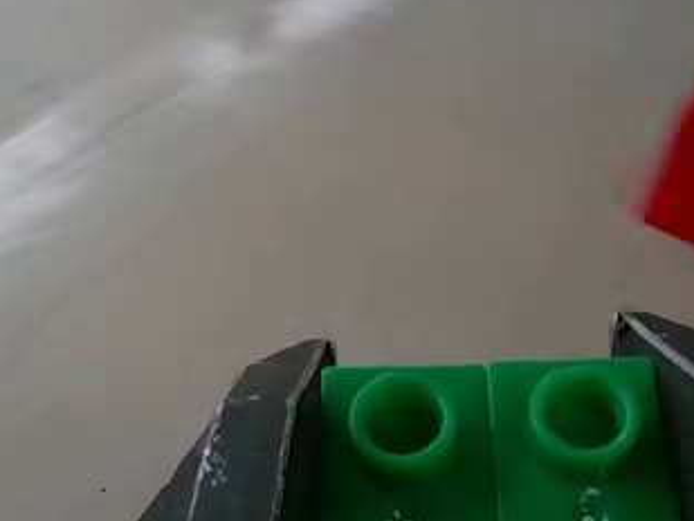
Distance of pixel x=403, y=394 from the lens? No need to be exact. about 83 mm
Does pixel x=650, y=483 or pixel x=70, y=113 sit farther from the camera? pixel x=70, y=113
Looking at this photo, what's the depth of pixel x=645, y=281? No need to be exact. about 214 mm
